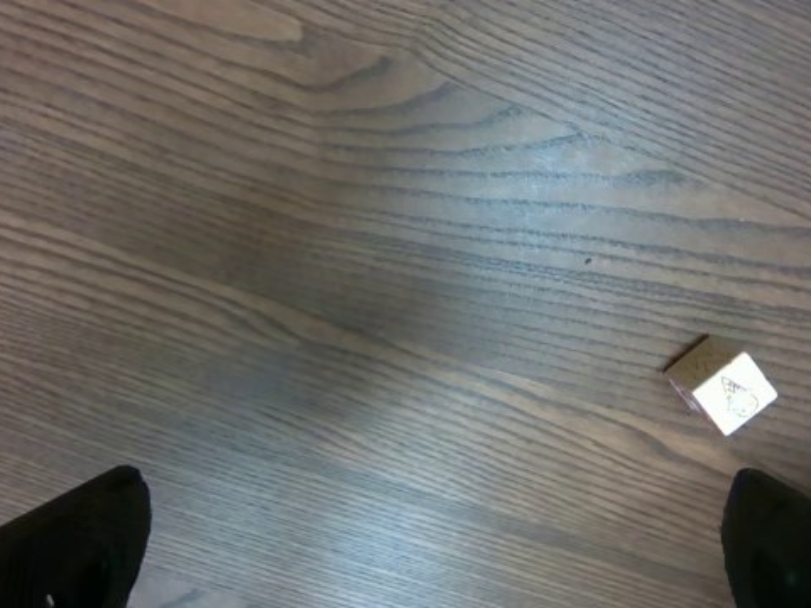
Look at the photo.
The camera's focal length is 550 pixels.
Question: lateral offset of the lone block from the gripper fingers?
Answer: Right 0.138 metres

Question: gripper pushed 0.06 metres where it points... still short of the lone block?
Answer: Yes

